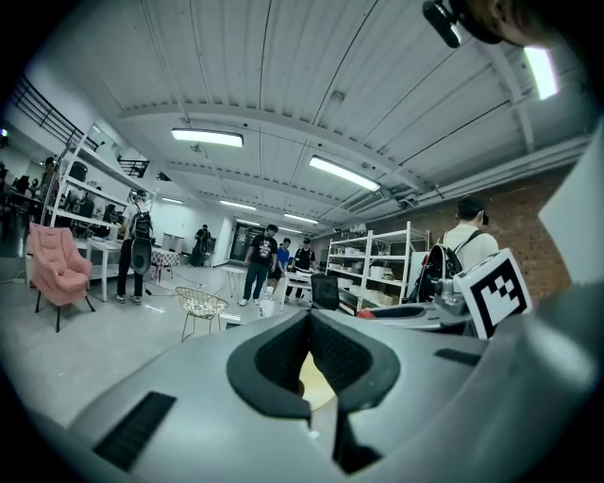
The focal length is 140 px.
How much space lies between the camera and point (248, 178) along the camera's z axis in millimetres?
3286

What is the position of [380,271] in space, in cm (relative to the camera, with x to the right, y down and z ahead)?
(146.3, 60.6, 246.9)

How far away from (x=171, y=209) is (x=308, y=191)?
17.708 feet

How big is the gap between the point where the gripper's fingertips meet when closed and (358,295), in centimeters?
324.0

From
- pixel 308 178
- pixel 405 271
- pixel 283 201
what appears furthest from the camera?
pixel 283 201

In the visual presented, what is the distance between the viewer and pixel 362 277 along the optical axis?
2894 millimetres

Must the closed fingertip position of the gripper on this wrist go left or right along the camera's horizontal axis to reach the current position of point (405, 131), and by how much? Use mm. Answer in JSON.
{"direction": "right", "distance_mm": 1314}

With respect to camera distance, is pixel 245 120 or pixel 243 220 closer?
pixel 245 120

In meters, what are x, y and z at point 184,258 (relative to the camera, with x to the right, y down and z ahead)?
(-4.521, 0.717, 4.485)

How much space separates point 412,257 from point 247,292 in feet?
10.071

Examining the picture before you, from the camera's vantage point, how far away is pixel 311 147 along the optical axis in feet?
6.861

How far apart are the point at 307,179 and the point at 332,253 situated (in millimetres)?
2579

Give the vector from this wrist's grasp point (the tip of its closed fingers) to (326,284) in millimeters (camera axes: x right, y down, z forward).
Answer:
(323, 608, 1902)

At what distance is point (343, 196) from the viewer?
3545mm

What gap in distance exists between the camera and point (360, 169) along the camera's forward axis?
92.72 inches

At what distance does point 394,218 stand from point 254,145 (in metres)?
3.414

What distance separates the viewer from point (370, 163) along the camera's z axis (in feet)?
6.297

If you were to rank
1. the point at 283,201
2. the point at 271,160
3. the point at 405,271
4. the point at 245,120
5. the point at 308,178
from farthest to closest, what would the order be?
the point at 283,201 → the point at 308,178 → the point at 271,160 → the point at 405,271 → the point at 245,120

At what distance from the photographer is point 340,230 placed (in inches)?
175.07

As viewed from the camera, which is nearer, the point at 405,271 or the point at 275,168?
the point at 405,271

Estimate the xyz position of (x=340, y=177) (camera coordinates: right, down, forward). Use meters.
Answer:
(0.765, -1.278, 2.775)

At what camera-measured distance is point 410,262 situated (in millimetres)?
2034

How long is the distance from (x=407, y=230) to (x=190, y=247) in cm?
661.4

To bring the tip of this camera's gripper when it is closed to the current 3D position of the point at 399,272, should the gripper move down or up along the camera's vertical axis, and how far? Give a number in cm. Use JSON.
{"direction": "down", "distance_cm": 64.6}

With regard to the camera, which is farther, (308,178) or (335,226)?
(335,226)

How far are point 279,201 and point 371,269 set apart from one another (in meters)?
3.340

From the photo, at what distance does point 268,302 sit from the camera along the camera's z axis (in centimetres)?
58.1
